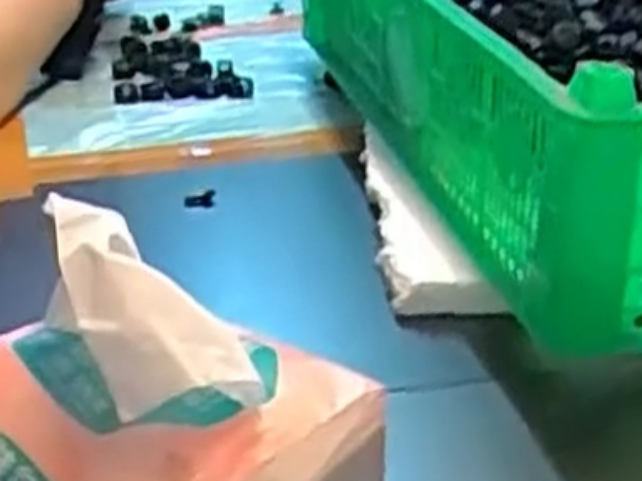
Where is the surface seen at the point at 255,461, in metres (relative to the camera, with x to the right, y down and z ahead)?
(-0.020, 0.068, 0.385)

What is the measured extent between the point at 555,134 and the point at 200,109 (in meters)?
0.37

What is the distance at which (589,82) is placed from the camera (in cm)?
47.0

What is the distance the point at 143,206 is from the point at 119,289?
30.4cm

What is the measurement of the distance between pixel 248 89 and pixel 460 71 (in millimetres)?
276

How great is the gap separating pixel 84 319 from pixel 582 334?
0.22 meters

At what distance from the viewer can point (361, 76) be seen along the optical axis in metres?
0.77

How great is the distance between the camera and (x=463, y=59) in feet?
1.90

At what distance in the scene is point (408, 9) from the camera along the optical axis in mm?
681

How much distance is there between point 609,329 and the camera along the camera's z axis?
51.4 cm

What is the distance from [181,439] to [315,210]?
284 millimetres

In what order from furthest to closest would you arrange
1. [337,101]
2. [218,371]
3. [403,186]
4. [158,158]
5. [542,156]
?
[337,101] > [158,158] > [403,186] > [542,156] > [218,371]

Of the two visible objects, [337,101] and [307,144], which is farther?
[337,101]

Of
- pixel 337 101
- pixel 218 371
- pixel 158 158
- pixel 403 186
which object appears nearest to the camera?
pixel 218 371

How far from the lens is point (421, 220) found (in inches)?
23.96

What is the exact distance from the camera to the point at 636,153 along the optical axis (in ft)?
1.57

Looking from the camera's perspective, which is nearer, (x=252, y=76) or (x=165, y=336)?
(x=165, y=336)

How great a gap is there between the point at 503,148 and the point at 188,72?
334 millimetres

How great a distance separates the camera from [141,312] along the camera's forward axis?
1.256ft

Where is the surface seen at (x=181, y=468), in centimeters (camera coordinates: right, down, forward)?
(-4.2, 6.9, 38.2)

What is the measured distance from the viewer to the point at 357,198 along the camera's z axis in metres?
0.67

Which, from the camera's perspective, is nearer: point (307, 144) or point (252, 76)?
point (307, 144)

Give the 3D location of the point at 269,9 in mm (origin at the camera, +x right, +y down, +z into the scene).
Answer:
(-43, -190, 1038)
